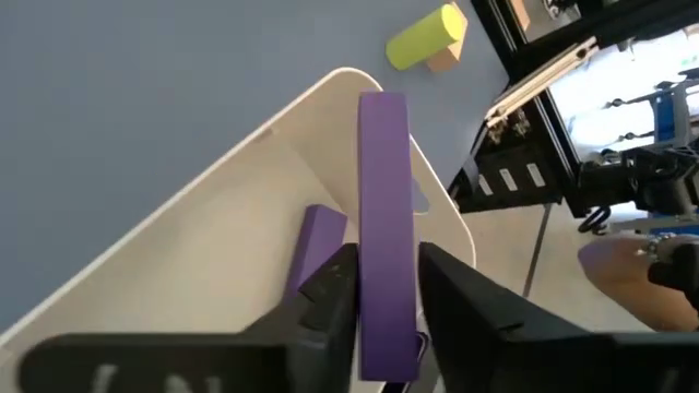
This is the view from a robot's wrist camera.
Move the end effector until it points at the purple bar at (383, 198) — how far in each direction, sideways and vertical? Reply in plain English.
0.1 inches left and 0.9 inches up.
